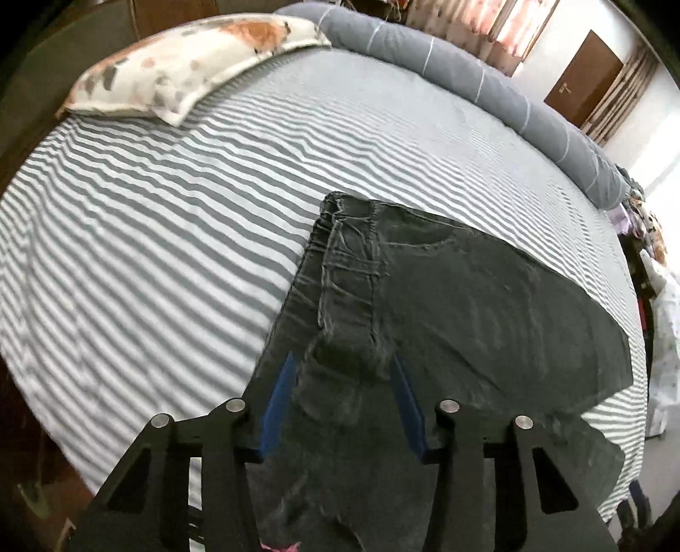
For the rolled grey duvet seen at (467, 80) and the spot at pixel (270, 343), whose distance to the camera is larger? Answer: the rolled grey duvet seen at (467, 80)
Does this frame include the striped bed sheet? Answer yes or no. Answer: yes
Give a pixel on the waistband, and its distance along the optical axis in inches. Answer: (349, 271), 8.5 inches
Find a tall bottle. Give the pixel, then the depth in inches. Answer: not in the image
